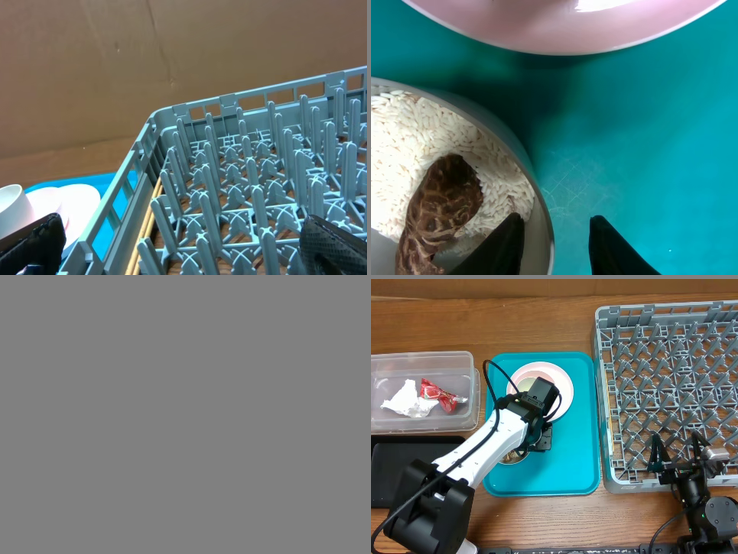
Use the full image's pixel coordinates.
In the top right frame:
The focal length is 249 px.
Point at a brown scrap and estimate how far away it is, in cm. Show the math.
Position in the image: (443, 206)
Opposite edges: (409, 204), (457, 230)
Apparent size = sqrt((457 - 409)^2 + (230 - 204)^2) = 55 px
Physical size ≈ 2.3 cm
Depth = focal length * physical size / apparent size = 249 * 2.3 / 55 = 10.4 cm
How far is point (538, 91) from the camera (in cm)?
11.8
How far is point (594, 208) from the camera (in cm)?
14.1
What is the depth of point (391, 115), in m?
0.10
